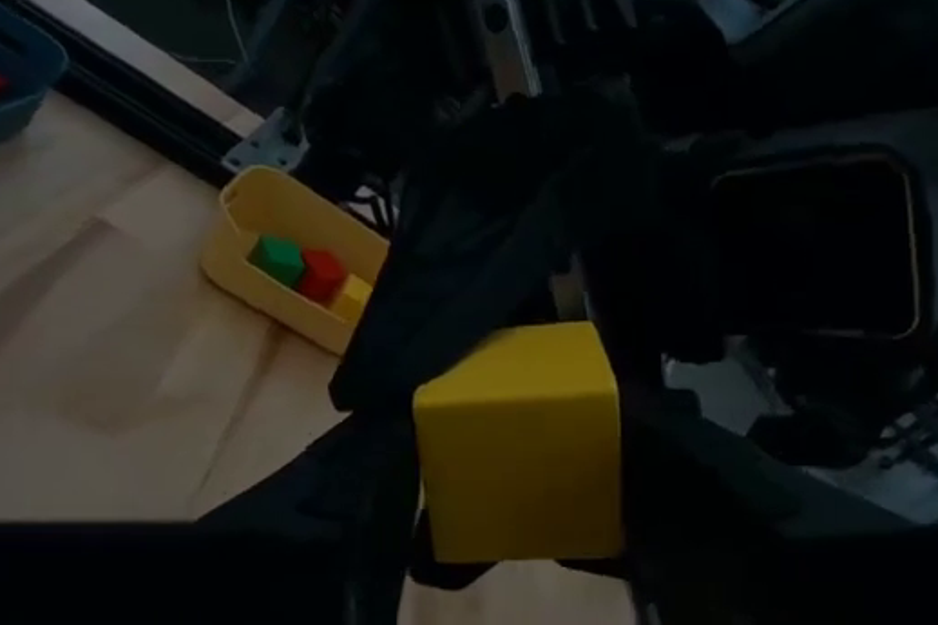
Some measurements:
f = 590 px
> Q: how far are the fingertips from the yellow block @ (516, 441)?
0.025m
